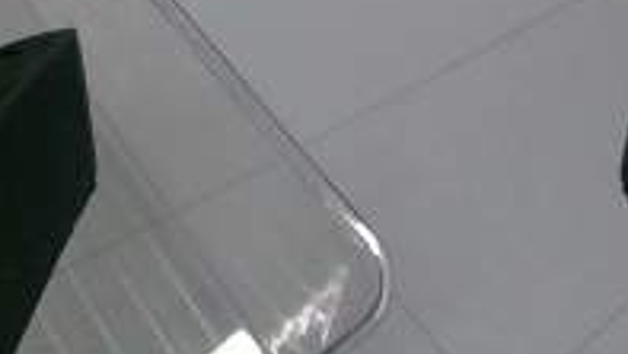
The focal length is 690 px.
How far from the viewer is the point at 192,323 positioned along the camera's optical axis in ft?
0.55

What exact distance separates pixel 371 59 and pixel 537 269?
0.09 m

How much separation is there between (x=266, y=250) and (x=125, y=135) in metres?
0.05

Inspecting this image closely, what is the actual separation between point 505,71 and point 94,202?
143 millimetres

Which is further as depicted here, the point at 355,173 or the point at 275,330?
the point at 355,173

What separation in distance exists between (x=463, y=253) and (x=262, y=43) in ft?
0.31

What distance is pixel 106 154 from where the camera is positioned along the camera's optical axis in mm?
193

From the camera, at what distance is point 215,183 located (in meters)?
0.19

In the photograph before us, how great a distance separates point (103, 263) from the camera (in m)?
0.17

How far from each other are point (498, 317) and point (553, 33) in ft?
0.40

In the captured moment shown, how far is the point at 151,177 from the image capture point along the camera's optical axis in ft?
0.63

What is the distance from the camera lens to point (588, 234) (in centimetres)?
20.3

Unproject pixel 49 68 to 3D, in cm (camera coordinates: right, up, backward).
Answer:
(-3.4, 1.4, -8.8)

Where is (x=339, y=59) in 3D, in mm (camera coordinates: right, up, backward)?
(9, 39, -229)

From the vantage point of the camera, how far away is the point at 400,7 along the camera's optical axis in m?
0.25

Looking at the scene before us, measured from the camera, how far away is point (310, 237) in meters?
0.19

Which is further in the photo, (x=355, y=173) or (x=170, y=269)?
(x=355, y=173)

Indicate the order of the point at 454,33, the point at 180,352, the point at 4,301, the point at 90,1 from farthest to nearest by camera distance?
the point at 454,33
the point at 90,1
the point at 180,352
the point at 4,301

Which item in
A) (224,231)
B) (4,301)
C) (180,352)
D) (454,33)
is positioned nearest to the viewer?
(4,301)

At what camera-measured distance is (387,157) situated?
20.9 cm

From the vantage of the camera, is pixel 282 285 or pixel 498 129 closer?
pixel 282 285

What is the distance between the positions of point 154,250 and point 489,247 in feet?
0.30

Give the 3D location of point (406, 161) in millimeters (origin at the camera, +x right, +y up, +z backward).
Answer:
(28, 5, -209)
